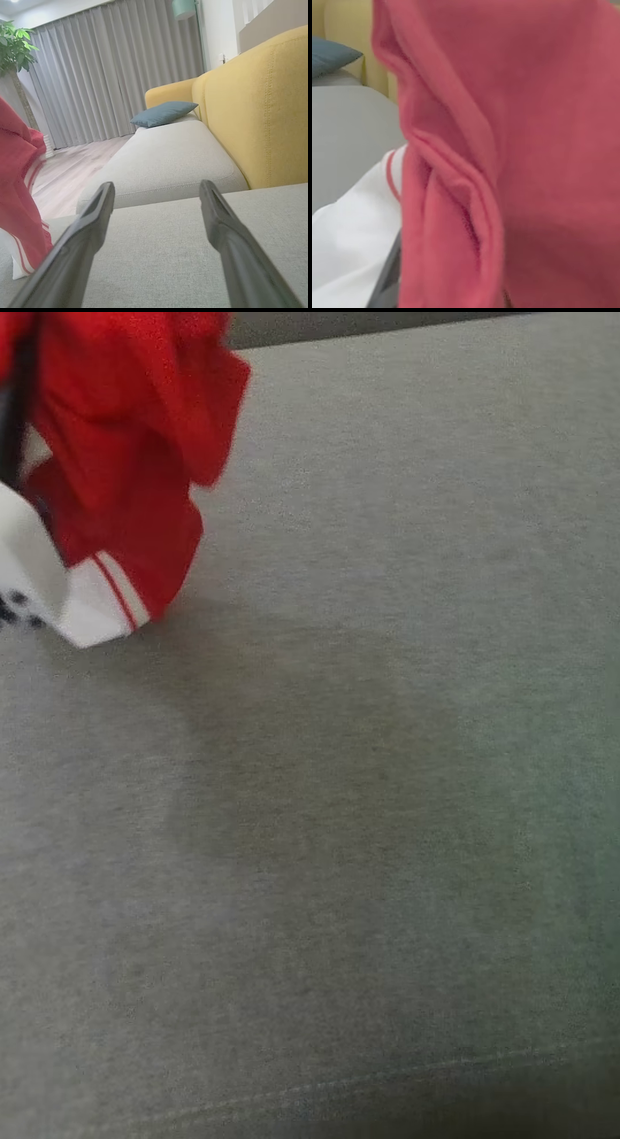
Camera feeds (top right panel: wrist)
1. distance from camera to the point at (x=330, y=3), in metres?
It's 2.340 metres away.
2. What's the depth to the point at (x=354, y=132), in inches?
Around 37.6 inches.
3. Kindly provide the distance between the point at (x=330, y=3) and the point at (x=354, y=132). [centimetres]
Estimated: 171.3 centimetres.
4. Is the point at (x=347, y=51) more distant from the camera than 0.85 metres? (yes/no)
yes
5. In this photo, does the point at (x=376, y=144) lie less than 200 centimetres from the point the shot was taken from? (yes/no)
yes
